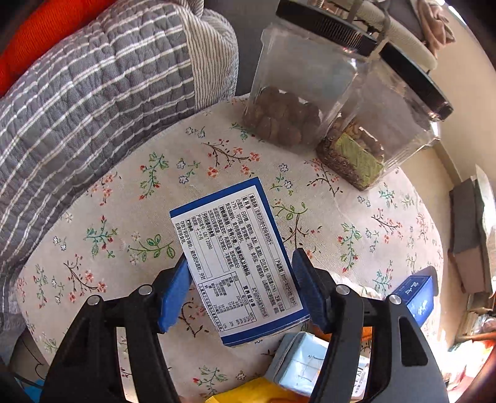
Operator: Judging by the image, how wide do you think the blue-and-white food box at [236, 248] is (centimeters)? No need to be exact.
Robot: 5
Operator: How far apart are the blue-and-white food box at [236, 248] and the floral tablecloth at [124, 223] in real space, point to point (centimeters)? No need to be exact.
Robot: 11
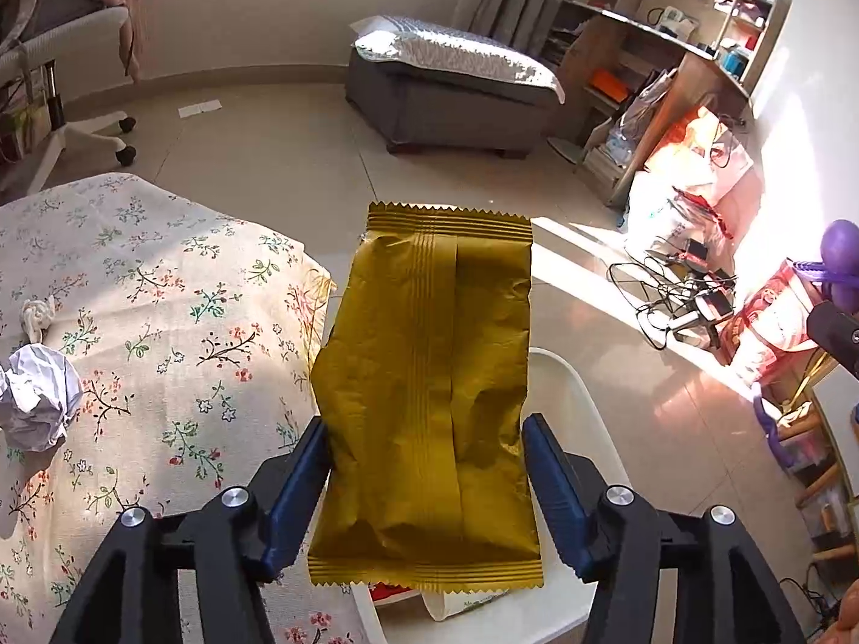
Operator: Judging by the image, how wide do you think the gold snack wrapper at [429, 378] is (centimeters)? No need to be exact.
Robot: 6
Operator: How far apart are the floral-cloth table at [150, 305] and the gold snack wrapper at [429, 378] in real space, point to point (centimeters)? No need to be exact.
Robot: 25
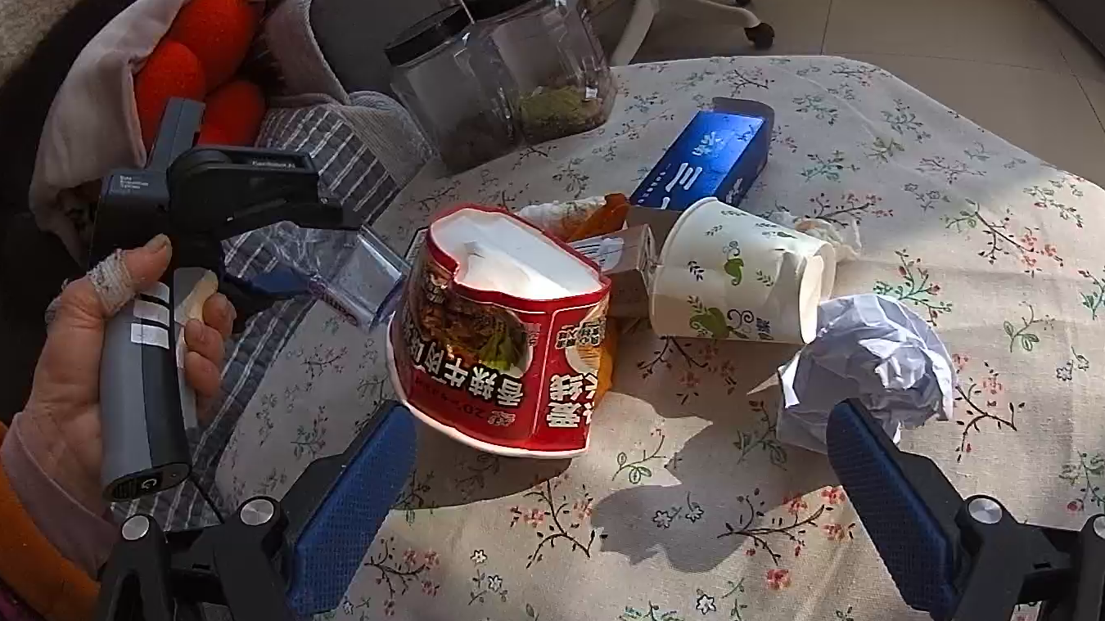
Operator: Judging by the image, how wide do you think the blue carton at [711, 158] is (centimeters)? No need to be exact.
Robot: 6
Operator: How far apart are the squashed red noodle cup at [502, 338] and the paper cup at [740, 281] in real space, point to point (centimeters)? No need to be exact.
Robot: 11
